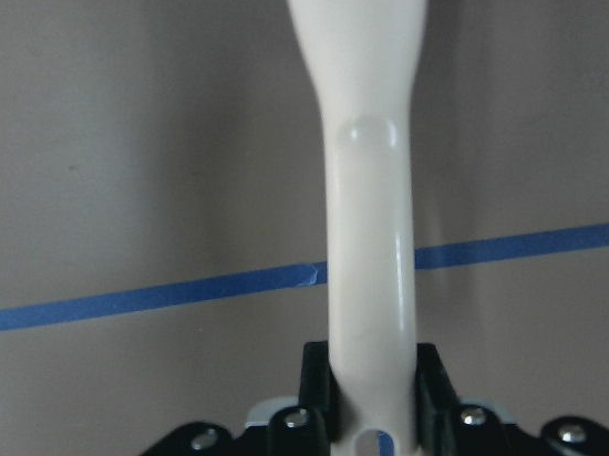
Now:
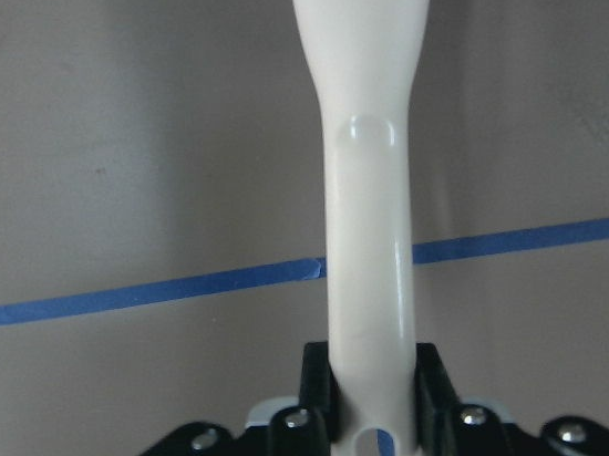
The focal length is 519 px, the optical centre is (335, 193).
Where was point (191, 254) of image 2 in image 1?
[174, 258]
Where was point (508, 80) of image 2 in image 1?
[530, 64]
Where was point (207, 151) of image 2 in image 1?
[190, 145]
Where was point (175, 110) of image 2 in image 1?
[154, 99]
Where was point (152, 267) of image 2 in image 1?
[132, 273]
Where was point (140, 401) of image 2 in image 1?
[122, 416]
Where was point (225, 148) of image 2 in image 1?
[210, 142]
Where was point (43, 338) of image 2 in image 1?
[17, 348]
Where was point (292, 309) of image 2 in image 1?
[286, 320]
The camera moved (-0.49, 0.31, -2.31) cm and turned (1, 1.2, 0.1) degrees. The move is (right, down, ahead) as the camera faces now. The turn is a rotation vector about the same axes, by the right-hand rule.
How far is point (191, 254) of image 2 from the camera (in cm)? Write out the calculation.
Match in image 1: (174, 258)
Lens distortion: small
With the camera's turn undone = (174, 258) rotated by (-1, -1.2, -0.1) degrees = (162, 268)
Parallax in x = 162 - 191 = -29 px
Pixels from centre = 162 - 335 = -173 px
Depth = (focal length * move right - pixels from centre * move ahead) / parallax = (519 * (-0.49) - (-173) * (-2.31)) / (-29) = (-254.31 - 399.63) / (-29) = -653.94 / (-29) = 22.5 cm
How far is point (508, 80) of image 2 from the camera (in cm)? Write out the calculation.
Match in image 1: (530, 64)
Lens distortion: small
With the camera's turn undone = (530, 64) rotated by (-1, -1.2, -0.1) degrees = (517, 74)
Parallax in x = 517 - 508 = 9 px, too small to triangulate
Depth: about 20.6 cm
